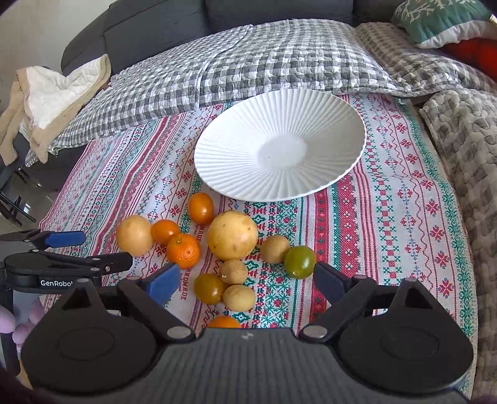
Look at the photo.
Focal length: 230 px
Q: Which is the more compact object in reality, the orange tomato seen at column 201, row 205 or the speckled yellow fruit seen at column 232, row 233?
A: The orange tomato.
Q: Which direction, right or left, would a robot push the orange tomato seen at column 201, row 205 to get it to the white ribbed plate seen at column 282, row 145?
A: Right.
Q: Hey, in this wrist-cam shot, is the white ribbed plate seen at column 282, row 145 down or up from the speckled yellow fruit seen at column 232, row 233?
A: Up.
